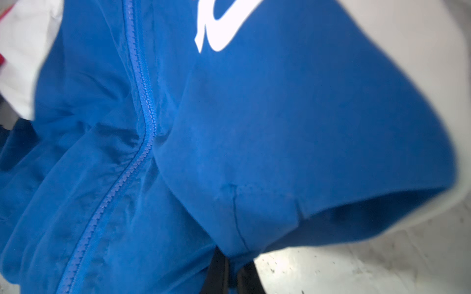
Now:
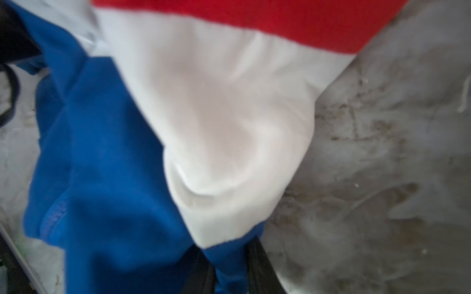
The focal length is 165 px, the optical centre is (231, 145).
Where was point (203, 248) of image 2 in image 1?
moved
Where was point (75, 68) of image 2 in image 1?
moved
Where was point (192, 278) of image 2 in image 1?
on the gripper
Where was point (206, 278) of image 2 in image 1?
on the gripper
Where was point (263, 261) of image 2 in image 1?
on the gripper
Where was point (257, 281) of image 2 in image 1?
on the gripper
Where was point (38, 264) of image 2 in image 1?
out of view
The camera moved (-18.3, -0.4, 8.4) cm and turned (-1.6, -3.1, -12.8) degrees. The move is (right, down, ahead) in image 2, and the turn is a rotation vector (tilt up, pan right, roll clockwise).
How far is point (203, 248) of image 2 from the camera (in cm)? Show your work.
Match in image 1: it moved, so can't triangulate
Depth by eye ≈ 7.0 cm
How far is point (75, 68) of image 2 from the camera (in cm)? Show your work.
Match in image 1: it moved, so can't triangulate
Depth by eye ≈ 7.6 cm
